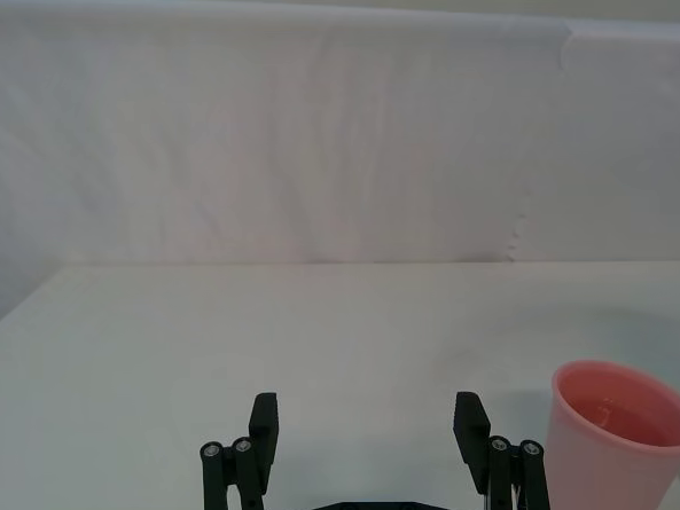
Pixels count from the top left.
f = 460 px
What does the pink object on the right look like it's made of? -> Plastic, it seems
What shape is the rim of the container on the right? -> The rim is round.
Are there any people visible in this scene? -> No, none
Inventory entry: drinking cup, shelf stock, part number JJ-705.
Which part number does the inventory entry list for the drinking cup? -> The part number listed is JJ-705.
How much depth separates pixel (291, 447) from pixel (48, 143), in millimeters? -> around 184 mm
